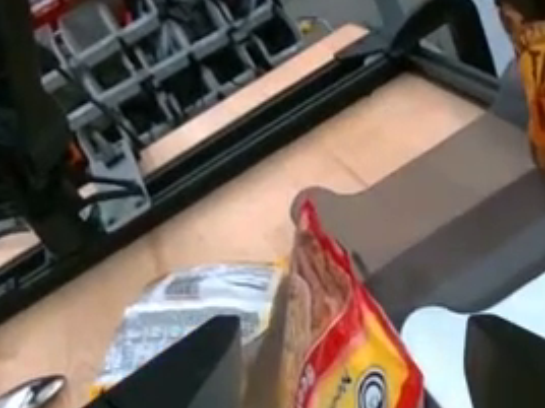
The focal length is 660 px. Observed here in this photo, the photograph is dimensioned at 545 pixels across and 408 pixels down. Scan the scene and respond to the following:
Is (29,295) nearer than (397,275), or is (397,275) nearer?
(397,275)

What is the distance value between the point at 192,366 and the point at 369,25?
304.9cm

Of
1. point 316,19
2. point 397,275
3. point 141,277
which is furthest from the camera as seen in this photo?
point 316,19

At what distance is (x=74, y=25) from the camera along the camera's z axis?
2116mm

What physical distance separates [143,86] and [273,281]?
73.49 inches

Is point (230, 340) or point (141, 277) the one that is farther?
point (141, 277)

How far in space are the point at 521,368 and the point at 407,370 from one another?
0.484ft

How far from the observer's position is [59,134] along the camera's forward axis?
0.574 meters

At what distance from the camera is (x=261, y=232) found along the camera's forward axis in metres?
0.549

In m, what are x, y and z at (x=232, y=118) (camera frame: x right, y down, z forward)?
(-0.044, -0.095, 0.744)

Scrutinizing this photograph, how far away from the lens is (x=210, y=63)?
7.401 ft

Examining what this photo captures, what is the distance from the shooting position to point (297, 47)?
2.294 metres

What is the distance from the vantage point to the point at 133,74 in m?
2.192

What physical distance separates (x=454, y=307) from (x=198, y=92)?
6.740ft

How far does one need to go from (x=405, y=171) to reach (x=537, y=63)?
10.3cm

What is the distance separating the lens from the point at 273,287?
17.60 inches

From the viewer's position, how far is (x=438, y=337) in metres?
0.285

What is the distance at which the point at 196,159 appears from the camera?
67.8cm

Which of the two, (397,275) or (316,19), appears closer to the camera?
(397,275)

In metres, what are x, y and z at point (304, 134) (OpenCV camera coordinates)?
(0.031, -0.067, 0.646)

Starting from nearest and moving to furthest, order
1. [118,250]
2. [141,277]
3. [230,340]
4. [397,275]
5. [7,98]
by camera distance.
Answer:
[230,340]
[397,275]
[7,98]
[141,277]
[118,250]

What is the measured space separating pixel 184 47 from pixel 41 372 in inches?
69.76

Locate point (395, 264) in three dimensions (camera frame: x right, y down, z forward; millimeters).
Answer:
(84, 42, 445)
